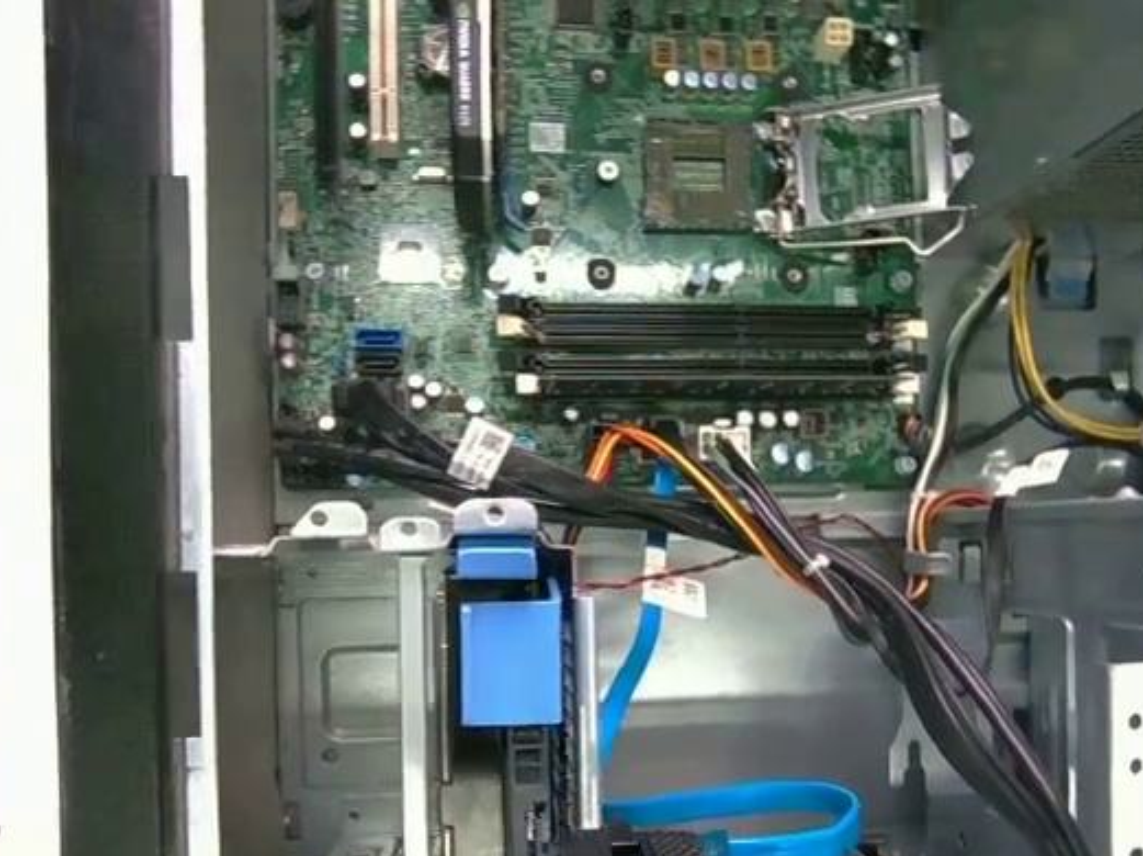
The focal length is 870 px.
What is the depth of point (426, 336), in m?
0.321
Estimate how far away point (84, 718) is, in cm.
15.9
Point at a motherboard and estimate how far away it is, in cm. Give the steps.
Location: (564, 218)
Opposite edges: (277, 235), (909, 245)
Apparent size = √((909 − 277)² + (245 − 235)²) = 632 px
Actual size ≈ 24.1 cm
Distance = focal length × actual size / apparent size = 870 × 24.1 / 632 = 33.2 cm
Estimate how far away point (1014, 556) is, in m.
0.283
